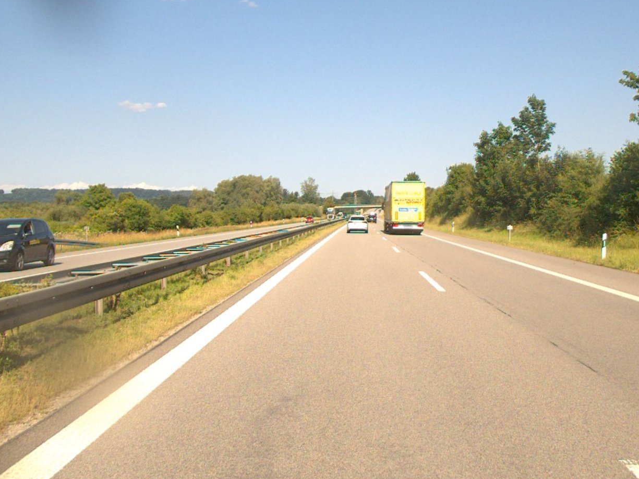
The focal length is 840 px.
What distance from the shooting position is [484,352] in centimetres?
951

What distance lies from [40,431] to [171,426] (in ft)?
2.96

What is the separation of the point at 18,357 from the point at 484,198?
7002 cm

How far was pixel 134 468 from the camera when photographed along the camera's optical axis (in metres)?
5.38

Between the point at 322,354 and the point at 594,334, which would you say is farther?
the point at 594,334

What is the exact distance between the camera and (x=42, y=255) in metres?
29.0

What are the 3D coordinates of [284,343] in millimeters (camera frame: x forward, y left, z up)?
(10104, 415, -1175)

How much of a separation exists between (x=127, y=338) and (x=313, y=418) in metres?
4.39

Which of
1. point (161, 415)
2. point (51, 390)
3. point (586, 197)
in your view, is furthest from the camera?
point (586, 197)

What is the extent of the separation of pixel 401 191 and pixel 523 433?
5859 cm

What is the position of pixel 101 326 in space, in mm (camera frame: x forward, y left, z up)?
(11333, 2859, -1085)

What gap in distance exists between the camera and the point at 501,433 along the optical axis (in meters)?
5.94

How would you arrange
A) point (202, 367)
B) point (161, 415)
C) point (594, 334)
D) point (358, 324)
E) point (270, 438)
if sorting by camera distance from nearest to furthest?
point (270, 438)
point (161, 415)
point (202, 367)
point (594, 334)
point (358, 324)

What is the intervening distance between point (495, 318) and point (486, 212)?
6379 cm

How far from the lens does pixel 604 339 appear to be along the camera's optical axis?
10466 millimetres

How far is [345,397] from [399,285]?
36.6 feet

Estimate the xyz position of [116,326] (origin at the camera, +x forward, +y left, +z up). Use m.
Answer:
(11.18, 2.64, -1.07)

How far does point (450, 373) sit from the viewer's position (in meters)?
8.21

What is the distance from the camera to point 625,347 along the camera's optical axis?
978 centimetres

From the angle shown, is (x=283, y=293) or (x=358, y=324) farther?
(x=283, y=293)

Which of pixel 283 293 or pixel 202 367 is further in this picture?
pixel 283 293

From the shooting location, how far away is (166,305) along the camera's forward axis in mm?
13580

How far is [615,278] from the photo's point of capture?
67.9 feet
